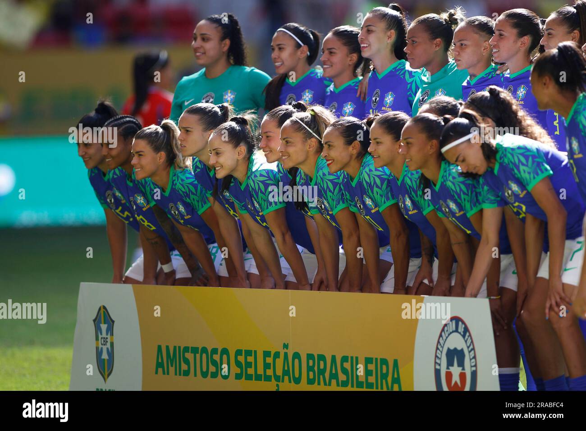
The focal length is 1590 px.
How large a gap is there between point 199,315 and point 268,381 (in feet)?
3.05

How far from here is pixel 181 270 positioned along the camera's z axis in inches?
473

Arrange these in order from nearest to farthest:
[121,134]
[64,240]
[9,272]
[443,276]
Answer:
[443,276]
[121,134]
[9,272]
[64,240]

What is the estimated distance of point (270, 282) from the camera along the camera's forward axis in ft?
35.2

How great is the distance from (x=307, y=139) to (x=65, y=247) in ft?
60.7

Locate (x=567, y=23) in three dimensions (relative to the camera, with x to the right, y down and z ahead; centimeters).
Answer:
(173, -121, 1005)

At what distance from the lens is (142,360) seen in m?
10.4

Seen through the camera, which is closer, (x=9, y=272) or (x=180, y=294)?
(x=180, y=294)

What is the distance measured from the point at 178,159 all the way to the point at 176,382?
2.03 metres

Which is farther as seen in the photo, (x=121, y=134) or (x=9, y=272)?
(x=9, y=272)

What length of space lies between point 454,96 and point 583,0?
1247 millimetres

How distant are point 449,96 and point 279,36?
2492 mm

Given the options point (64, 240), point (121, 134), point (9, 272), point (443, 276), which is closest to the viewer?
point (443, 276)

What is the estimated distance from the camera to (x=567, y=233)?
8.15 m

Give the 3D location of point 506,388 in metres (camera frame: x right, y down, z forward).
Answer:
(1.11, 0.90, 8.30)

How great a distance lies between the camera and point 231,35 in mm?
13391

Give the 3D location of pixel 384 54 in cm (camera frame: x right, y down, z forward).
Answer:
(66, -117, 1161)

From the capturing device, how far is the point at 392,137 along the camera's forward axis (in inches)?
356

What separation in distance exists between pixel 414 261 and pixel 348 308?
1.48 m

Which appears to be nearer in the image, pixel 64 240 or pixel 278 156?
pixel 278 156

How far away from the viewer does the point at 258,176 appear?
10.4m

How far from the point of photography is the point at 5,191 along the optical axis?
2808 cm

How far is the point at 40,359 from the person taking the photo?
13.7 metres
